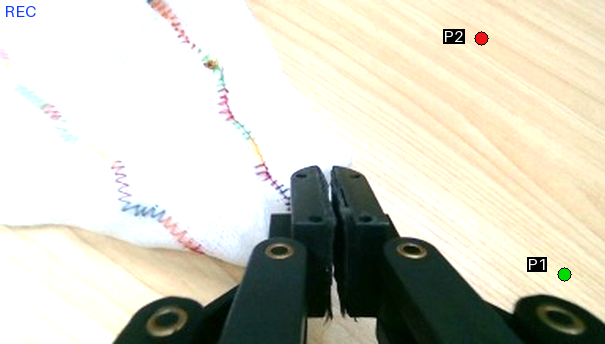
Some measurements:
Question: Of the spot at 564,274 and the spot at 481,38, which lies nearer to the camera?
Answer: the spot at 564,274

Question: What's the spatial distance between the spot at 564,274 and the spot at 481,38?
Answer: ~0.129 m

